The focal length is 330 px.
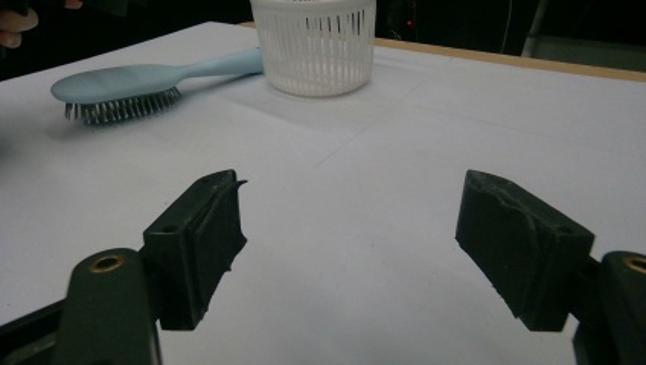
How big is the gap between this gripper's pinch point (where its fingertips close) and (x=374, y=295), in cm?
7.1

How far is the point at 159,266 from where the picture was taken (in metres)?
0.069

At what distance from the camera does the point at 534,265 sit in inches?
2.91

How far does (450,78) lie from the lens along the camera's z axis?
36.7 cm

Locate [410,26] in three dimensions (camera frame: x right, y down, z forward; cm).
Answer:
(47.6, -84.1, 176.2)

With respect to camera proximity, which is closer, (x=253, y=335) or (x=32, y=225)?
(x=253, y=335)

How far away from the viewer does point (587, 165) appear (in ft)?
0.766

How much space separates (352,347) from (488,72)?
35.3 cm

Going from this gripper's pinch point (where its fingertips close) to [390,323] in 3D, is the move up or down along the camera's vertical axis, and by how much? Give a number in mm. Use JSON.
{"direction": "down", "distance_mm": 56}

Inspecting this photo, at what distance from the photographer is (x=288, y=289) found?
0.555 ft

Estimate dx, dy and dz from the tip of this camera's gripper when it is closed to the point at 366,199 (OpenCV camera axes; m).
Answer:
(0.021, 0.003, 0.106)

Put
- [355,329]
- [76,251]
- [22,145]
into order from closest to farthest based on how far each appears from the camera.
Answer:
[355,329]
[76,251]
[22,145]

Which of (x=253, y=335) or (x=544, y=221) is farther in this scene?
(x=253, y=335)

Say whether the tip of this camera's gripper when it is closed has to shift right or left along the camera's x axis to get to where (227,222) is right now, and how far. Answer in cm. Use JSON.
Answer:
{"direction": "left", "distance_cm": 3.4}

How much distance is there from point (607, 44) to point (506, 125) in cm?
138.2

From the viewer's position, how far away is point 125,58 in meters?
0.513

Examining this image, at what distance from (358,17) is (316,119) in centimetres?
10.2

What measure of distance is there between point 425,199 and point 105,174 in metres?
0.247

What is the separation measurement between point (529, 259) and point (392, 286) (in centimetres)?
9.8

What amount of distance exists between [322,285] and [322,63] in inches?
8.98

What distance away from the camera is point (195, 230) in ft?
0.234

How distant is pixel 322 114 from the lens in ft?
1.047

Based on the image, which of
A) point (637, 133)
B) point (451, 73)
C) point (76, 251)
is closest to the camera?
point (76, 251)

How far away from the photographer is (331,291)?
16.7 cm

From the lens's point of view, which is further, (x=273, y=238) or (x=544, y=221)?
(x=273, y=238)

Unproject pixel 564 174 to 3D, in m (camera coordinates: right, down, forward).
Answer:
(0.168, -0.006, 0.227)

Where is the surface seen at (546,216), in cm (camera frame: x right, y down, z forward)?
(5.2, 0.8, 7.5)
